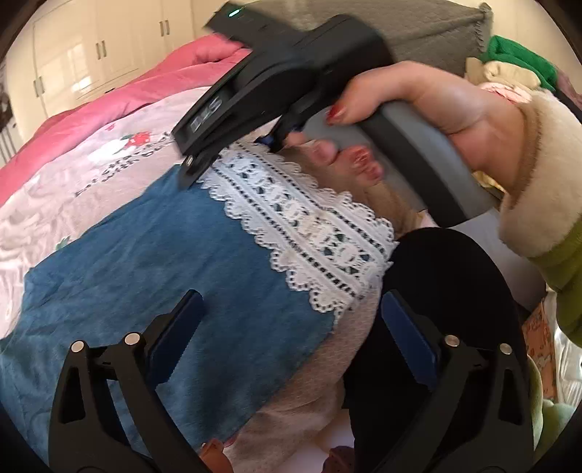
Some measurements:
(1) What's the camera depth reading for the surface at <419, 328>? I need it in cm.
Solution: approx. 7.3 cm
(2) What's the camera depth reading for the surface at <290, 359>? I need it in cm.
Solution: approx. 10.7 cm
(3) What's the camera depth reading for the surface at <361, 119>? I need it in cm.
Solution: approx. 10.2 cm
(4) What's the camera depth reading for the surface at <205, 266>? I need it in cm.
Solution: approx. 13.7 cm
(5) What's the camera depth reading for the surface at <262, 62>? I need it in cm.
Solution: approx. 7.8 cm
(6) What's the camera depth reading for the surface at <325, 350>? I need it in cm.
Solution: approx. 12.2 cm
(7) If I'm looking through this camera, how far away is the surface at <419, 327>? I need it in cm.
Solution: approx. 7.4 cm
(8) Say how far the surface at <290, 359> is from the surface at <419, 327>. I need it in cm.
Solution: approx. 6.9 cm
